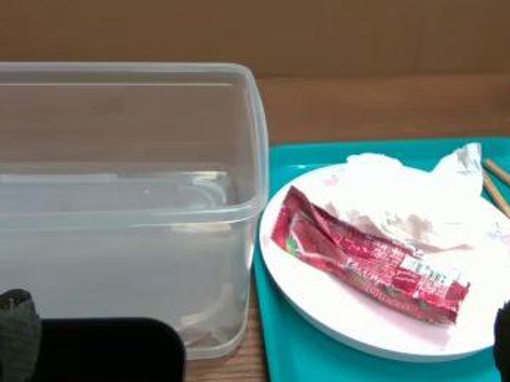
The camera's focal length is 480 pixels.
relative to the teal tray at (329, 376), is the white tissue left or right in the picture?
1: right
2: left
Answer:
1
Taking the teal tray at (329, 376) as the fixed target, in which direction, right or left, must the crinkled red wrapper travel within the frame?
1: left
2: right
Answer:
1
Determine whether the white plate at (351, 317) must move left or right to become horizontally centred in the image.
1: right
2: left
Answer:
2
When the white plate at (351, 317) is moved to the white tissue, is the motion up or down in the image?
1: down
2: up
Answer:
2
